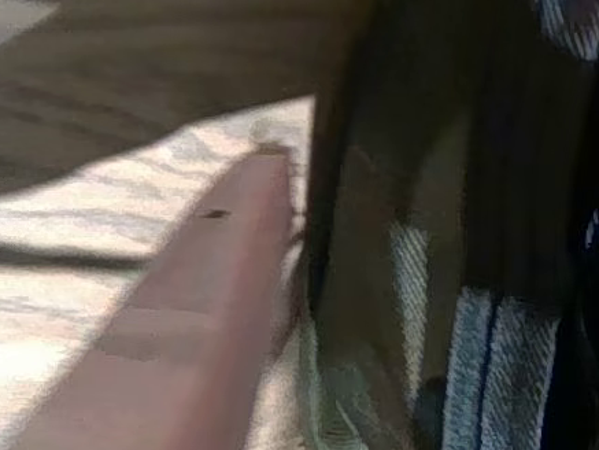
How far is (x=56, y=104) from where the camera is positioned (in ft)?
0.648

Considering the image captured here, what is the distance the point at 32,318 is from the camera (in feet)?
0.739

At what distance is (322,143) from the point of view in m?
0.229

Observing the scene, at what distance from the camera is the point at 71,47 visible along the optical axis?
19.2cm

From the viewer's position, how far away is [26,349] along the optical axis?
230 mm

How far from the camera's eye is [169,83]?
0.671 feet

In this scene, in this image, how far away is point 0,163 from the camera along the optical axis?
200mm

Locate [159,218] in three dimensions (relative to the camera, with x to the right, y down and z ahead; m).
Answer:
(-0.034, -0.001, 0.224)

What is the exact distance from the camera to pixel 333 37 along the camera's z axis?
21.4 centimetres

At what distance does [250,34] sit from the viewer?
8.10 inches

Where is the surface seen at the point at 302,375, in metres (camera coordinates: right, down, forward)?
(0.001, 0.045, 0.270)
